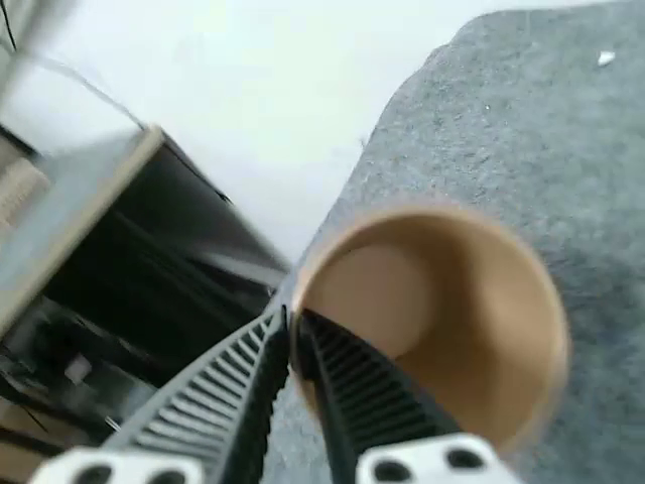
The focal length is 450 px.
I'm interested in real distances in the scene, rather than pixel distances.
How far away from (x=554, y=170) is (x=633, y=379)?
11.2 cm

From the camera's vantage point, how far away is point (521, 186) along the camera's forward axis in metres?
0.243

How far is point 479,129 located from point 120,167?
74.5cm

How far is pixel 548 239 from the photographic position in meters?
0.218

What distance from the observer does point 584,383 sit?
0.569 ft

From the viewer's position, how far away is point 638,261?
0.621 ft

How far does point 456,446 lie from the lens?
74mm

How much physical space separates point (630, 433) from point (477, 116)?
0.665ft

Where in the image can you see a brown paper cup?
(454, 313)

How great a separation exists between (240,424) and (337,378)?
2.2 cm

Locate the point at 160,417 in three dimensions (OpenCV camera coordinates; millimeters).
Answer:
(-30, 32, 86)

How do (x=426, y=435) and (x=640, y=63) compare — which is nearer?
(x=426, y=435)

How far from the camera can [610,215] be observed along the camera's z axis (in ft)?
0.679

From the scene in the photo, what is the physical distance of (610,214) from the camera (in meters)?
0.207

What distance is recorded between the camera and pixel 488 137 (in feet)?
0.907

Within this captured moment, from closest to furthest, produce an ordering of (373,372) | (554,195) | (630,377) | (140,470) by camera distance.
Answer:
(140,470) < (373,372) < (630,377) < (554,195)

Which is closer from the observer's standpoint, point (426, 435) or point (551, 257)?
point (426, 435)

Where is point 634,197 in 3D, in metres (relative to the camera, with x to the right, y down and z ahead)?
(0.141, -0.022, 0.205)
